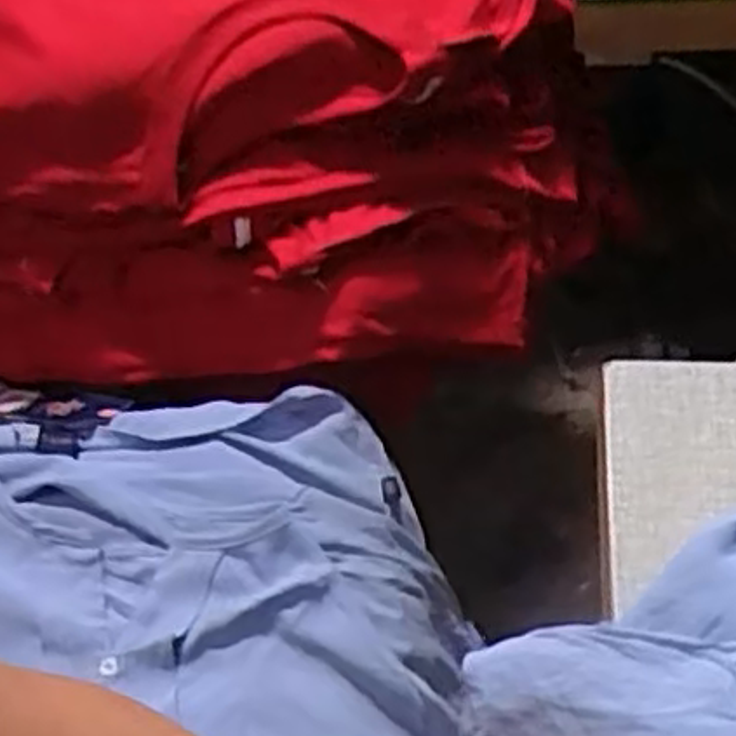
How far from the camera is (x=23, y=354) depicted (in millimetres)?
805

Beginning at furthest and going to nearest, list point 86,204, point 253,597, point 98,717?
point 86,204 → point 253,597 → point 98,717

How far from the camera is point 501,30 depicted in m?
0.74

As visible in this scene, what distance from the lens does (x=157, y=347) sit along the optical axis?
779 mm

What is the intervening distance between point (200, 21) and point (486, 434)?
0.66 m

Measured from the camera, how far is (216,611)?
25.40 inches

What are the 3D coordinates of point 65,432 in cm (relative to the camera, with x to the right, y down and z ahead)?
(-19.9, 4.3, 73.4)

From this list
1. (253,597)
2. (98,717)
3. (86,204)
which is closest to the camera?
(98,717)

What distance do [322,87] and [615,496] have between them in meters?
0.40

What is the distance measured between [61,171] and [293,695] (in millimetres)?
360

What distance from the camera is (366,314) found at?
71.7cm

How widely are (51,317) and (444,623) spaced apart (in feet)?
1.13

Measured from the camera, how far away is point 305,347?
0.73 m

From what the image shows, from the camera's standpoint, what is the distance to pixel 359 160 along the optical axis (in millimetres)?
738

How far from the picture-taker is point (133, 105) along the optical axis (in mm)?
683

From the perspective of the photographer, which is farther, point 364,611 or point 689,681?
point 364,611

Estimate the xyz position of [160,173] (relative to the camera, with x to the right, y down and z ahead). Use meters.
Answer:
(-0.134, -0.125, 0.734)

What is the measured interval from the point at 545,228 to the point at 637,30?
0.453ft

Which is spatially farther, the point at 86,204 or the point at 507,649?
the point at 86,204

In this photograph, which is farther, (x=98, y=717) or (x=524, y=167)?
(x=524, y=167)

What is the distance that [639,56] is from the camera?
2.303 feet

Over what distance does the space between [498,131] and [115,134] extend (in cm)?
24.3

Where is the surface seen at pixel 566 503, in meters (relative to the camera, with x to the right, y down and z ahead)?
(0.217, 0.149, 1.202)
